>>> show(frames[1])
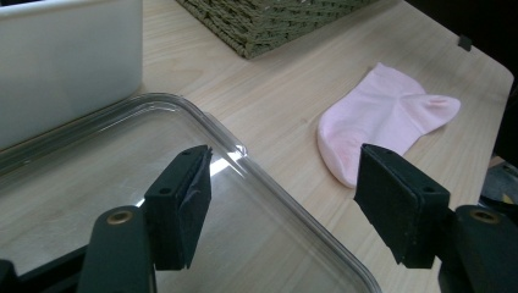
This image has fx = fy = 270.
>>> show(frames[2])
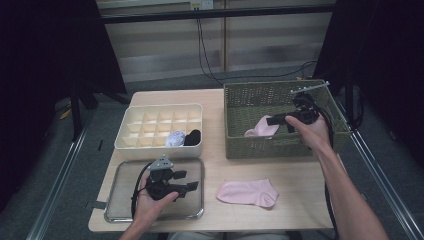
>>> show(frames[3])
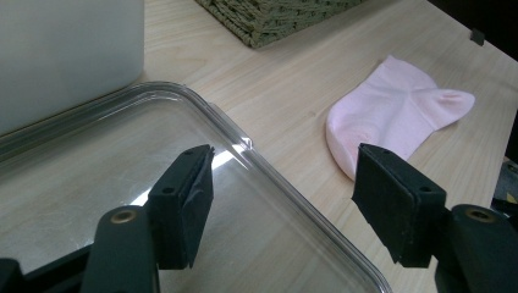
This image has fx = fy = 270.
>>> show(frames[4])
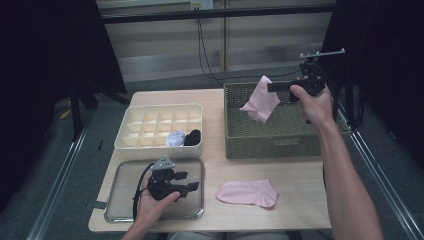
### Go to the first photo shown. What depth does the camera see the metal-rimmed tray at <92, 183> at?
14.3 cm

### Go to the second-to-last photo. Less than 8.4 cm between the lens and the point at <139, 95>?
nope

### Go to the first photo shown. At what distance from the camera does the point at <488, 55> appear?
45.8 cm

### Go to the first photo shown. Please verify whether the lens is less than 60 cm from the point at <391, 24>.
yep

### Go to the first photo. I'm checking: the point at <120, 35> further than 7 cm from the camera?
yep

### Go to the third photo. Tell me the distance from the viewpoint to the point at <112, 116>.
15.7 cm

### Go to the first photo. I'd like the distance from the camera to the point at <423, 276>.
16.9 cm

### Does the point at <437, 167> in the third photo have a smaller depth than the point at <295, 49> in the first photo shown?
yep

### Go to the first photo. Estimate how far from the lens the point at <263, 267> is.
14.5 cm

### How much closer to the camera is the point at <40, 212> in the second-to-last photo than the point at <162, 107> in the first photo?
6.3 cm

